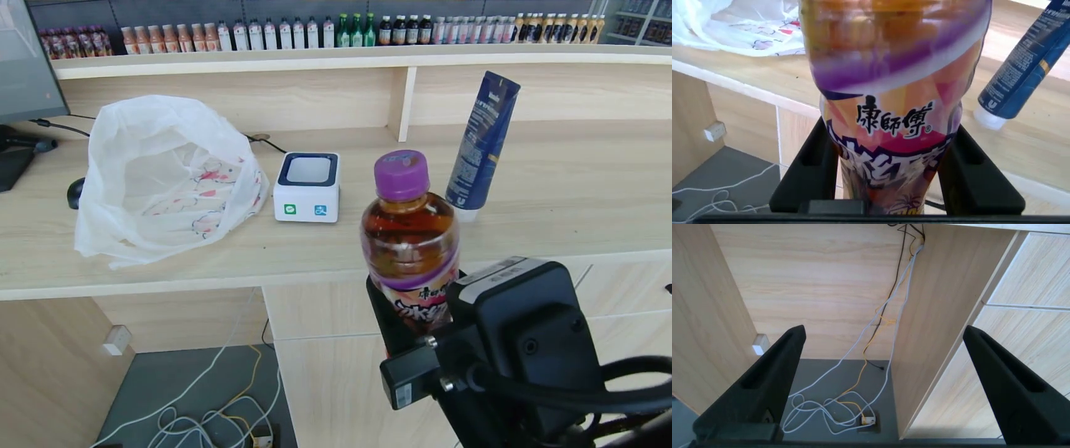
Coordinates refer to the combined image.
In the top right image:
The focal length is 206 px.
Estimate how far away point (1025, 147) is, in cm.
31.3
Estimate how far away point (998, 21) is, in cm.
53.5
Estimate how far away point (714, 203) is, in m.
1.013
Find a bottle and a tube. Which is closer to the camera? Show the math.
Bottle: at (889, 93), depth ~ 6.4 cm
Tube: at (1026, 62), depth ~ 25.7 cm
Compare the depths: 6.4 < 25.7
Closer to the camera: bottle
